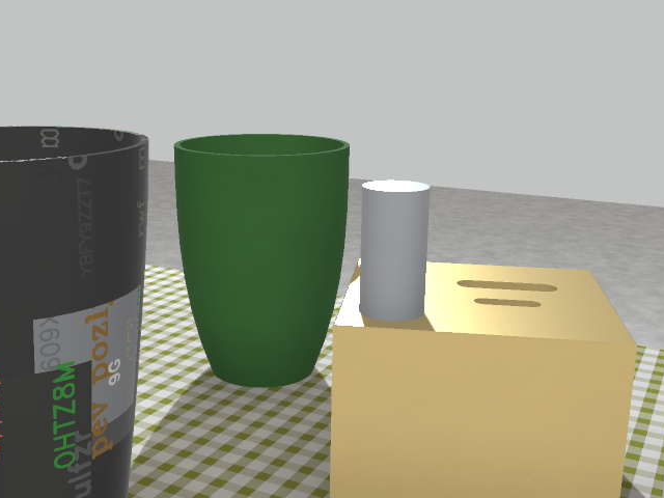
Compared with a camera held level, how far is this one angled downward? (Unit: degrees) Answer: 14
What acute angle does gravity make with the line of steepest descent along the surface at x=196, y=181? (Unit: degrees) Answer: 0
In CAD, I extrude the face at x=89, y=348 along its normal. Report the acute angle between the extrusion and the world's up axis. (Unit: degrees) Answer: 85
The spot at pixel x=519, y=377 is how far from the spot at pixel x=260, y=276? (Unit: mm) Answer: 137
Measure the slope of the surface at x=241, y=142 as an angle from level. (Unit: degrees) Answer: 90
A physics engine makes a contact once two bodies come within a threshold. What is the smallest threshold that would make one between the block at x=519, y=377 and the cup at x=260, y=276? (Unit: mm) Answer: 24
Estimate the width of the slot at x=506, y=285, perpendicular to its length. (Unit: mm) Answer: 10
